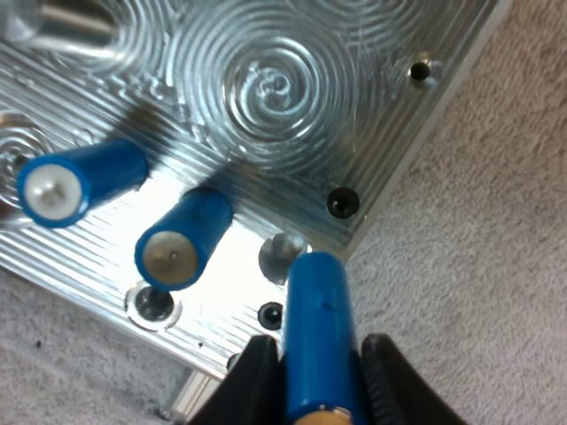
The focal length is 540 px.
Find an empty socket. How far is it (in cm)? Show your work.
Position in the image: (282, 253)
Edge pixels: (265, 276), (292, 234)
Size in the image = sqrt((292 - 265)**2 + (276 - 234)**2) = 50 px
Actual size ~ 1.7 cm
Distance = focal length * actual size / size in the image = 540 * 1.7 / 50 = 18.4 cm
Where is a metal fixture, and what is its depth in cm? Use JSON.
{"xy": [275, 80], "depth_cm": 16.7}
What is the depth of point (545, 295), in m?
0.241
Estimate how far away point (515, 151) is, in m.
0.226
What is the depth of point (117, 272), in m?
0.183
